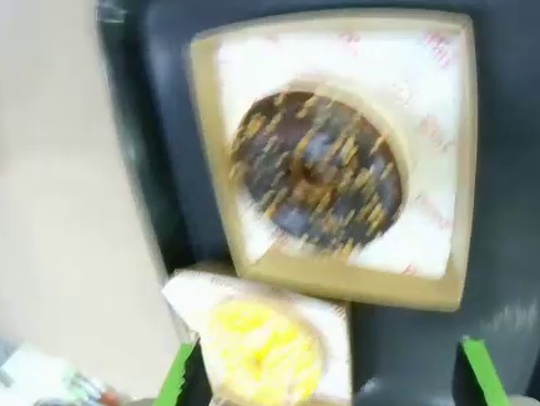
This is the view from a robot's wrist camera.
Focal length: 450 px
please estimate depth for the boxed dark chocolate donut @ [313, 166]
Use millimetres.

Somewhere near 215 millimetres.

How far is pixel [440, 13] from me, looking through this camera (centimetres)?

I'd estimate 18.9 centimetres.

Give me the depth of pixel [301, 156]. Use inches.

About 8.4 inches from the camera.

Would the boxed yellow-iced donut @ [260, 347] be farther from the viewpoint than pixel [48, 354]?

no

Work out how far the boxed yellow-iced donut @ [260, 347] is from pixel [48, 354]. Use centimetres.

I get 50.4 centimetres.

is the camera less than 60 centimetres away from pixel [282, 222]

yes

